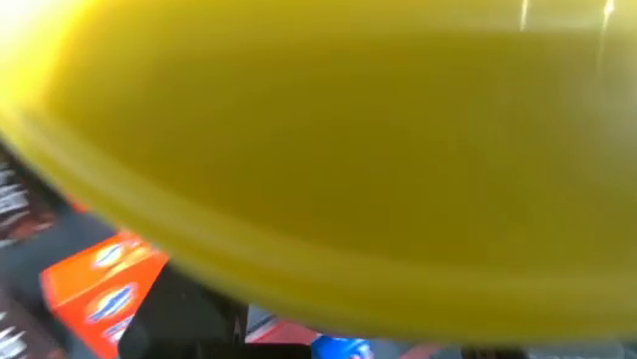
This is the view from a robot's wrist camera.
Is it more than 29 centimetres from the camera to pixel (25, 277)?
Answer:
Yep
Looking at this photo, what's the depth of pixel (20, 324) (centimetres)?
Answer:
30.2 centimetres
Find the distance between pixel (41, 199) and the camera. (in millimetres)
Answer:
441 millimetres
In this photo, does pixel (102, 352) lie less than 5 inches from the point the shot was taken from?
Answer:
Nope
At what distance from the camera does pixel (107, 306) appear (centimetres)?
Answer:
31.6 centimetres
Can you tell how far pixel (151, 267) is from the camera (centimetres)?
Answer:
32.1 centimetres
